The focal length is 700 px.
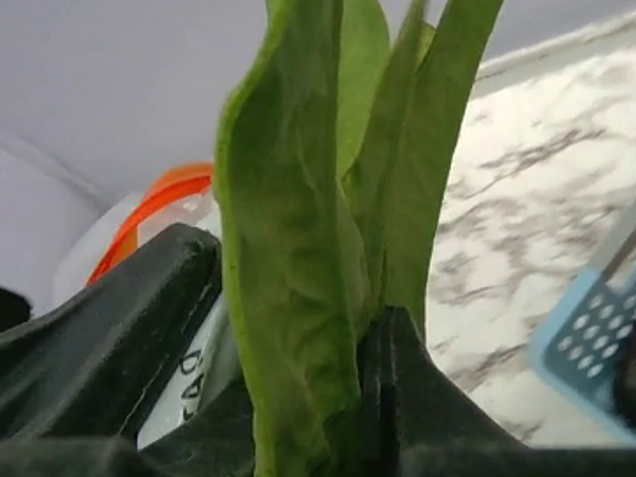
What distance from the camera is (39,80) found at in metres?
0.698

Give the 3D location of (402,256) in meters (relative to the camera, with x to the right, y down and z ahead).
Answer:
(0.017, 0.003, 0.137)

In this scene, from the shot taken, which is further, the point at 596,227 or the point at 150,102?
the point at 150,102

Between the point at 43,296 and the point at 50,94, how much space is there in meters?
0.225

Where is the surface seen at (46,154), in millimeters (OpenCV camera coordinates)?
(-302, -95, 806)

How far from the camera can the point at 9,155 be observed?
0.792 m

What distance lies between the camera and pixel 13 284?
76.8cm

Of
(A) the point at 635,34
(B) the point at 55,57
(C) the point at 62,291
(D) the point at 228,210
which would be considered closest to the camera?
(D) the point at 228,210

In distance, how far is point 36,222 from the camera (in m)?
0.804

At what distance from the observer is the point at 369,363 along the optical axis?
10.7 cm

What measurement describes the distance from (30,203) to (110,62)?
0.225 m

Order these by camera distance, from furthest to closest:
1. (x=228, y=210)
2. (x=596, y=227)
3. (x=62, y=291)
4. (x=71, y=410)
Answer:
(x=62, y=291) → (x=596, y=227) → (x=71, y=410) → (x=228, y=210)

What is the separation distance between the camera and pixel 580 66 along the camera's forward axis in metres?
0.537

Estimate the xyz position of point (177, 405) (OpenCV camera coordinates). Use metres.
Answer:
(-0.019, 0.023, 0.097)

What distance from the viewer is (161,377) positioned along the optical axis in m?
0.097

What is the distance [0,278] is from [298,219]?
0.759 metres

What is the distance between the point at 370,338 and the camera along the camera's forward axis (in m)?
0.118

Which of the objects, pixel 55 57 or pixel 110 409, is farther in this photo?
pixel 55 57

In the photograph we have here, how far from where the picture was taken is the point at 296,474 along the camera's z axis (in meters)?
0.067

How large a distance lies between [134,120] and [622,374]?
0.549m

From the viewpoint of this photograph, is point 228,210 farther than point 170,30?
No

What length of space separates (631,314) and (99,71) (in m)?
0.524

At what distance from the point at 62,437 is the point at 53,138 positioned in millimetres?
747
